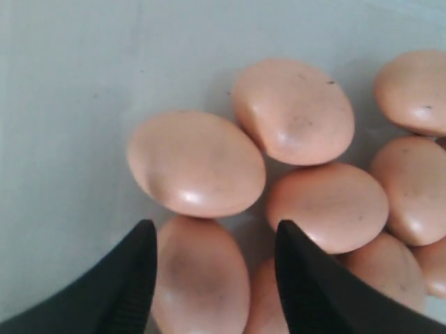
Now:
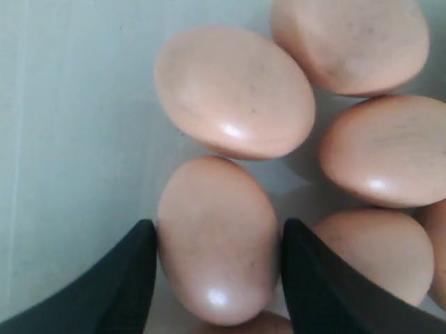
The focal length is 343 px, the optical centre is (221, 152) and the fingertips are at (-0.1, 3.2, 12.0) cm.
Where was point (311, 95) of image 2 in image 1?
[262, 165]
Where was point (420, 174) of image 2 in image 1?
[344, 229]
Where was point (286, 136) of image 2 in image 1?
[243, 201]
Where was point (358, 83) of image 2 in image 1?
[299, 158]
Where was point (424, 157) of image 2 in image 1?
[347, 217]
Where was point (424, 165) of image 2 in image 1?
[347, 223]
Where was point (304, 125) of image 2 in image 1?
[257, 190]
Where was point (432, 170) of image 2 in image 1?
[352, 226]
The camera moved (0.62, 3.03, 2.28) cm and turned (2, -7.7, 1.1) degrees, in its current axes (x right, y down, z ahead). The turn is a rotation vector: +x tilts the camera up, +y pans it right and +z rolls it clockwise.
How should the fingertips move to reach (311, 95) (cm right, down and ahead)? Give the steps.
Match in image 1: (262, 165)
Lens distortion: small
Corrected for the turn = (262, 165) rotated by (-2, 7.7, -1.1) degrees = (310, 176)
Disparity in y = 176 - 95 = 81 px
Pixels from centre = 176 - 152 = 24 px
Depth = (focal length · move down - pixels from centre · move ahead) / disparity = (343 · 3.03 - 24 · 2.28) / 81 = (1039.29 - 54.72) / 81 = 984.57 / 81 = 12.2 cm
Right of the camera = (x - centre x) · depth / focal length = (311 - 221) · 12.2 / 343 = 3.2 cm
Down from the camera = (y - centre y) · depth / focal length = (95 - 152) · 12.2 / 343 = -2.0 cm
Offset = (right, down, depth) - fingertips = (3.2, -2.0, 12.2) - (-0.1, 3.2, 12.0) = (3.3, -5.2, 0.2) cm
Would the fingertips close on that exact spot? no
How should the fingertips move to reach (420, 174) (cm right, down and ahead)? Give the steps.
Match in image 1: (344, 229)
Lens distortion: small
Corrected for the turn = (344, 229) rotated by (-2, 7.7, -1.1) degrees = (402, 244)
Disparity in y = 244 - 174 = 70 px
Pixels from centre = 244 - 152 = 92 px
Depth = (focal length · move down - pixels from centre · move ahead) / disparity = (343 · 3.03 - 92 · 2.28) / 70 = (1039.29 - 209.76) / 70 = 829.53 / 70 = 11.9 cm
Right of the camera = (x - centre x) · depth / focal length = (420 - 221) · 11.9 / 343 = 6.9 cm
Down from the camera = (y - centre y) · depth / focal length = (174 - 152) · 11.9 / 343 = 0.8 cm
Offset = (right, down, depth) - fingertips = (6.9, 0.8, 11.9) - (-0.1, 3.2, 12.0) = (7.0, -2.4, -0.1) cm
Would the fingertips close on that exact spot? no
